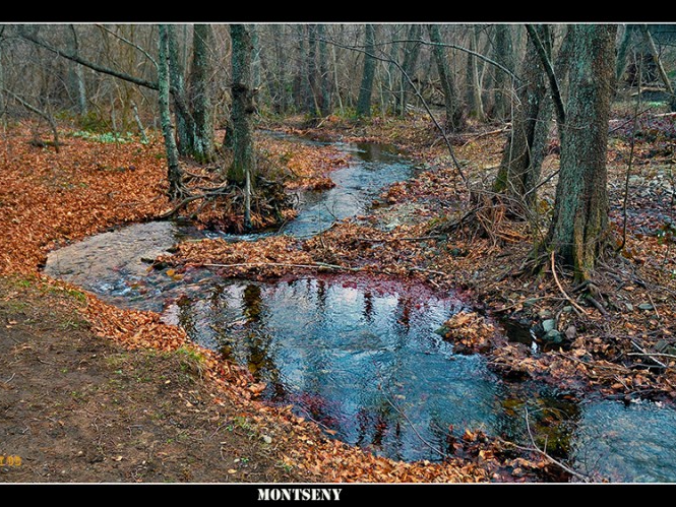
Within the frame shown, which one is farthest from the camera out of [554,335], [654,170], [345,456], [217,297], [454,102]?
[454,102]

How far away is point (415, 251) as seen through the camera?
10464 mm

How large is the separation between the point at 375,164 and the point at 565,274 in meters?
13.2

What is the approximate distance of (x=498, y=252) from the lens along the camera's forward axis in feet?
31.4

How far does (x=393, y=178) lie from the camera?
1771cm

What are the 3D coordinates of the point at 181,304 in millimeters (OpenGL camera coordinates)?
(-2689, -872, -8468)

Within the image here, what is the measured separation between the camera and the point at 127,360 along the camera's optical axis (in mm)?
6028

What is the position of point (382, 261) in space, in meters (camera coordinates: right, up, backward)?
(0.90, -0.16, -10.14)

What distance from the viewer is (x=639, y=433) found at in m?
5.43

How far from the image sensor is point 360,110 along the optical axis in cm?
3118

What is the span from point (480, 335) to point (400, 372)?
4.84ft

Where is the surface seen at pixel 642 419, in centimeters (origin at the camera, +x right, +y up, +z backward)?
(334, -182, -563)

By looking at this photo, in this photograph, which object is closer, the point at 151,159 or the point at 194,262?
the point at 194,262

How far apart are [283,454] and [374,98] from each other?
107 feet

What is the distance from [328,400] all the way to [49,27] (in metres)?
25.2

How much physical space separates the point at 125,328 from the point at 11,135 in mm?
17270

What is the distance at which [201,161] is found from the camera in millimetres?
17445

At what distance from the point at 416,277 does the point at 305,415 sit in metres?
4.35

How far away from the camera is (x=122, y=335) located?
686cm

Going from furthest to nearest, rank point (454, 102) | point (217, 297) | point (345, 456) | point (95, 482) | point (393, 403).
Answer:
point (454, 102) → point (217, 297) → point (393, 403) → point (345, 456) → point (95, 482)

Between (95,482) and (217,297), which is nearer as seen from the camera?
(95,482)

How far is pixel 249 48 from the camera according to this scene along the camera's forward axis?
11.9 metres

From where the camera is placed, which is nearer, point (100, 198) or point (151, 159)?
point (100, 198)
